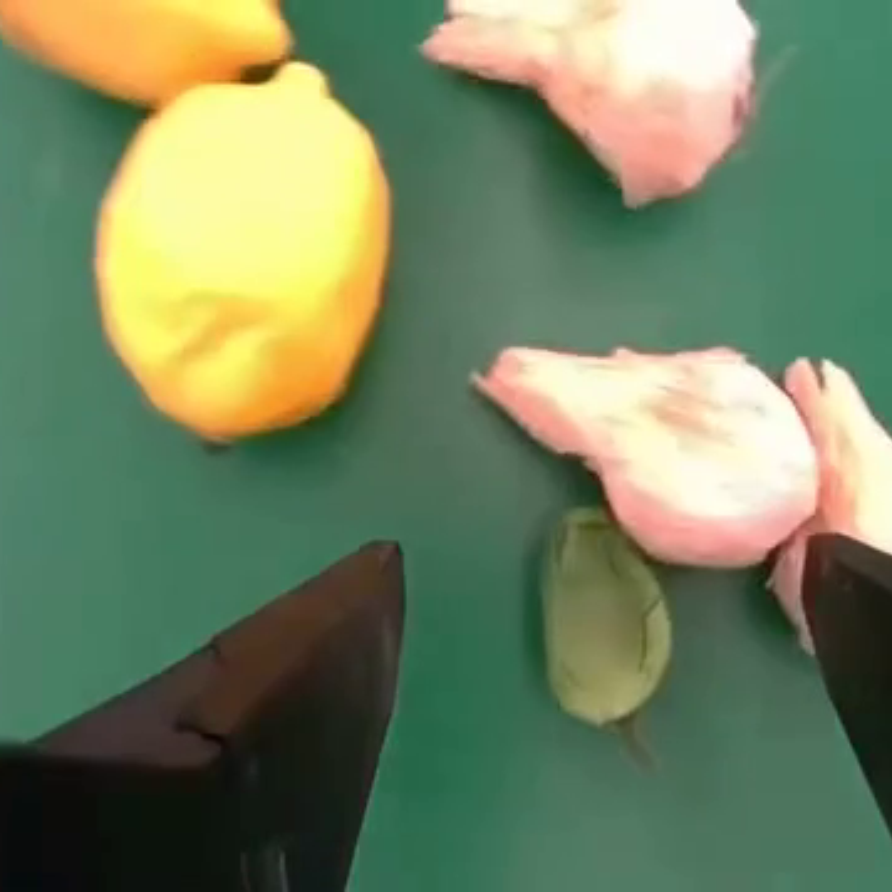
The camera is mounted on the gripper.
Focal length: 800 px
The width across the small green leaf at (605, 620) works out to 2.8 centimeters.
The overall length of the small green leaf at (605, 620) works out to 4.4 centimeters.
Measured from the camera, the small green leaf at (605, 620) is 17.0 centimeters away.
